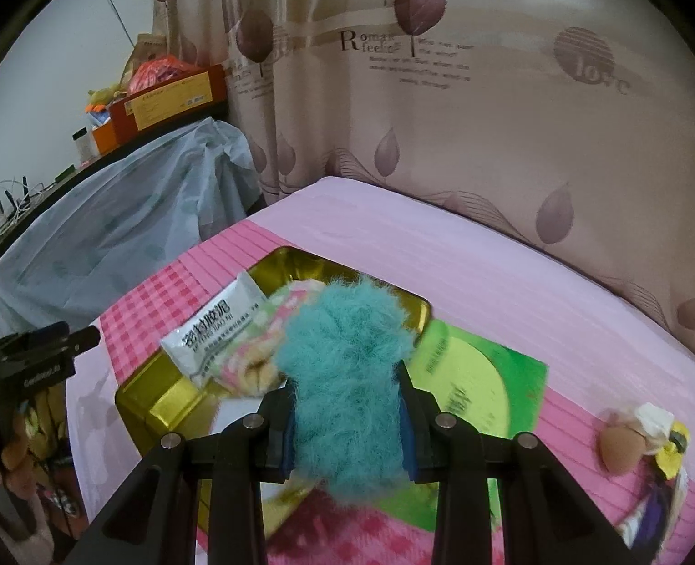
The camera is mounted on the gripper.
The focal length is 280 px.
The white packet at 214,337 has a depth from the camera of 0.226 metres.
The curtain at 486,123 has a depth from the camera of 0.305 metres.
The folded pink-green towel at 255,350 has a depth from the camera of 0.206 metres.
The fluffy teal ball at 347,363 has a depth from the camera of 0.109 metres.
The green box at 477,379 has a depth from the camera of 0.151 metres.
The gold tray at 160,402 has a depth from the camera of 0.206 metres.
